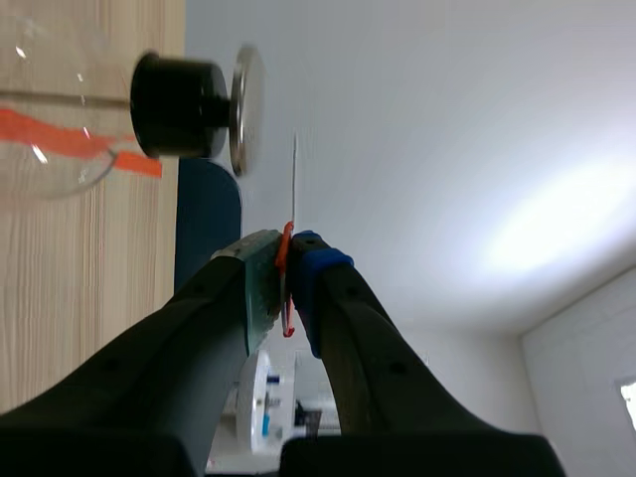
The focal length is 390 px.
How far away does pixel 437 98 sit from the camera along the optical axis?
1.141m

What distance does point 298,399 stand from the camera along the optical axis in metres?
2.686

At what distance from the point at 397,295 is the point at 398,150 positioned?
3.782 ft

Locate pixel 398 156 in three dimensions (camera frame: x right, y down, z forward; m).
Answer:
(0.258, -0.275, 1.345)

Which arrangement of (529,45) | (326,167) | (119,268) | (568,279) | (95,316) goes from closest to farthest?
(95,316) → (119,268) → (529,45) → (326,167) → (568,279)

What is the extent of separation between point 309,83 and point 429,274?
4.152ft

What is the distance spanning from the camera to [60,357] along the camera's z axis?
0.291 metres

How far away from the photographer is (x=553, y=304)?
7.353 ft

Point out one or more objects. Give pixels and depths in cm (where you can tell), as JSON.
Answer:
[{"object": "metal disc", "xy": [243, 110], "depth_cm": 13.0}, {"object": "paddle", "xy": [293, 189]}]

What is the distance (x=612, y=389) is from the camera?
6.236ft

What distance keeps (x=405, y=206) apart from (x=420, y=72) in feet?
1.986

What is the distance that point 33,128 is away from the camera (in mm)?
242

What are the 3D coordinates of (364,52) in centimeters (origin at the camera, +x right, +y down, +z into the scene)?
(10.6, -48.8, 102.7)

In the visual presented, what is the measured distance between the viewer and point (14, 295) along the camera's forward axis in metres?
0.240

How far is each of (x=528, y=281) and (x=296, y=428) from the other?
168.6 cm

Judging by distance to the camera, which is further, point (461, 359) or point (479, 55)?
point (461, 359)

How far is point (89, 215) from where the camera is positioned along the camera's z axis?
31.8 cm

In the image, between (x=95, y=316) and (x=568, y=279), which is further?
(x=568, y=279)
